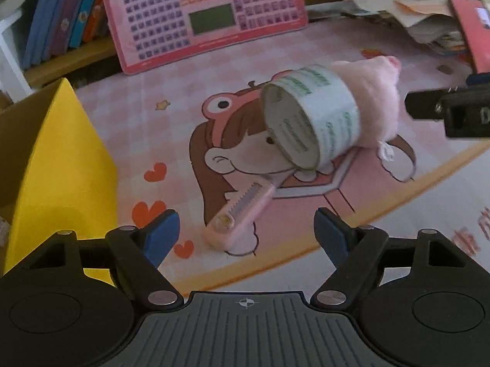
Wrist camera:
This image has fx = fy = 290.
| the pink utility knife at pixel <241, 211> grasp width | 25 mm |
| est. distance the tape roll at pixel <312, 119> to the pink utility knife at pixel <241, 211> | 87 mm |
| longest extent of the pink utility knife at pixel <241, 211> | 69 mm |
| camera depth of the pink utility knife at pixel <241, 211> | 218 mm |
